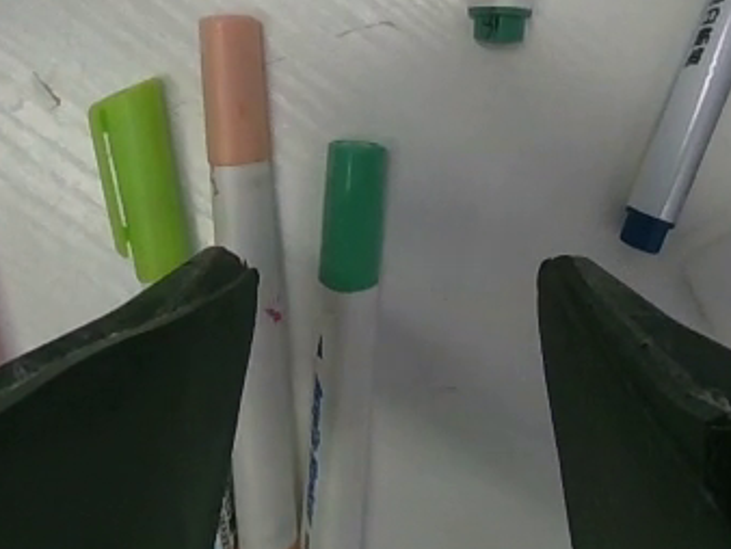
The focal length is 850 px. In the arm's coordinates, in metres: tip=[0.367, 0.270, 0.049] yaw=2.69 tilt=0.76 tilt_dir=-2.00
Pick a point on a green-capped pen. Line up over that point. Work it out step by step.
Green-capped pen: at (340, 409)
Spot straight below the gripper: (399, 234)
Offset right in the image ≈ -0.013 m
Offset up in the image ≈ -0.038 m
Image right, in the arm's axes = (cos(yaw), sin(yaw)) = (cos(2.69), sin(2.69)) = (-0.900, 0.436)
Image up, in the arm's axes = (-sin(yaw), cos(yaw)) = (-0.436, -0.900)
Move = offset right × image right + offset up × image up = -0.013 × (-0.900, 0.436) + (-0.038) × (-0.436, -0.900) = (0.028, 0.029) m
Goal = tip + move = (0.367, 0.270) + (0.028, 0.029) = (0.395, 0.299) m
Length of the move = √(0.028² + 0.029²) = 0.040 m
Lined up before the move (within 0.02 m)? 0.040 ≥ 0.02, so no
